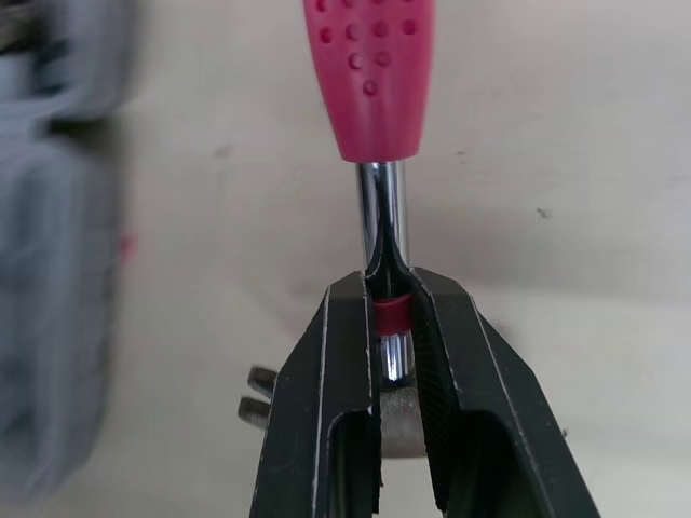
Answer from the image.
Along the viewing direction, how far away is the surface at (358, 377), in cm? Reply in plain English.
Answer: About 6.2 centimeters.
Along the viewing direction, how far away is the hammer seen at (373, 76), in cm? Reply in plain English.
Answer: About 7.7 centimeters.
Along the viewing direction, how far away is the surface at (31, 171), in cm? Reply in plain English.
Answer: About 14.6 centimeters.
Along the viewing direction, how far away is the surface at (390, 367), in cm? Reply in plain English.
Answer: About 9.5 centimeters.
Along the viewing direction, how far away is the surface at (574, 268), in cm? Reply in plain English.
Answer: About 11.3 centimeters.
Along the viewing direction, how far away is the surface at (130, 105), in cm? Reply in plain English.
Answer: About 14.6 centimeters.
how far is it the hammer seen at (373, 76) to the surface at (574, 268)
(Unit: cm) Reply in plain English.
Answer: Looks like 7.6 centimeters.
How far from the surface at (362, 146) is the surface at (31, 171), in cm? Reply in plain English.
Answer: My estimate is 12.9 centimeters.
